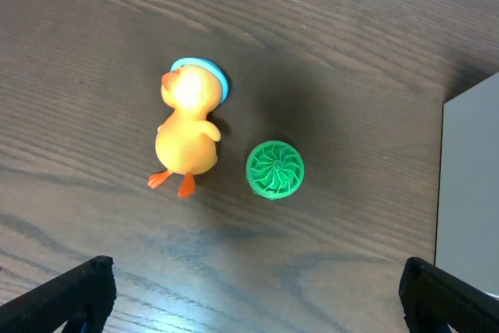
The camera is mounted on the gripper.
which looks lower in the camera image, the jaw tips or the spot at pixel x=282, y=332 The spot at pixel x=282, y=332
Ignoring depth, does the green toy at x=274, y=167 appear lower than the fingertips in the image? No
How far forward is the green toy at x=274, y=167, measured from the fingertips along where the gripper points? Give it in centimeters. 16.3 cm
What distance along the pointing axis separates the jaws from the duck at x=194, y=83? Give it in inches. 7.3 in
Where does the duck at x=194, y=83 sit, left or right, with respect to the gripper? Left
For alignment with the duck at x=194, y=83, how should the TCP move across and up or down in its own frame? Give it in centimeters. 4.9 cm to the left and 2.5 cm up
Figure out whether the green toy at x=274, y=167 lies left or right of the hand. Right
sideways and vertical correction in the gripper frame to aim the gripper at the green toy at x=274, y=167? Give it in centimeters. 1.9 cm to the right and 4.3 cm down
